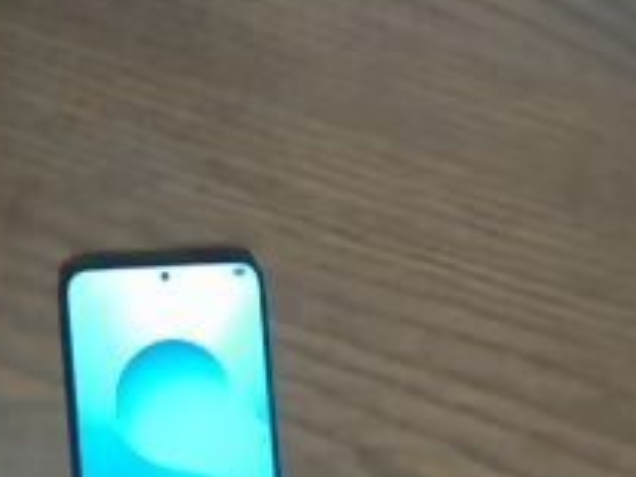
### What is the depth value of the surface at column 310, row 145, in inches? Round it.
16 in

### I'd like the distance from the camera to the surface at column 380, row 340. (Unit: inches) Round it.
16 in

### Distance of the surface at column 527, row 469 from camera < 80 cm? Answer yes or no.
Yes

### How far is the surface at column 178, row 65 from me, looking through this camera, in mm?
378 mm

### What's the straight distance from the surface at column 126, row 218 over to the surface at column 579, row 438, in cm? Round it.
21 cm

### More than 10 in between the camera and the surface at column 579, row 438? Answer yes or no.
Yes

